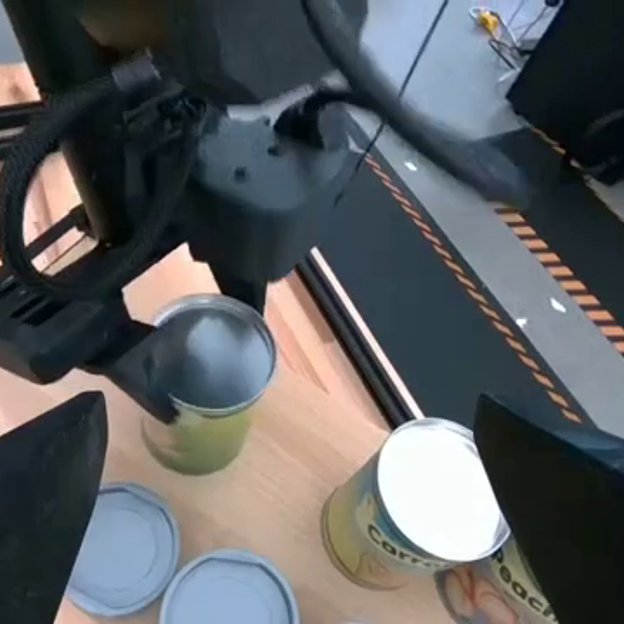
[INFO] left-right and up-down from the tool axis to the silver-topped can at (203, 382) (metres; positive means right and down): -0.031, 0.068
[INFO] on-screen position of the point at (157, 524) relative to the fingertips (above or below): below
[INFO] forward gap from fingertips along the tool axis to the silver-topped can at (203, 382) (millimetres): 143
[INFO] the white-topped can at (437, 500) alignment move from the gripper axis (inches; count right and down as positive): 3.1, 4.7
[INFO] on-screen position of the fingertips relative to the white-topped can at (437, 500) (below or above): above
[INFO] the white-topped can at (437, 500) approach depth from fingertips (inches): 4.7
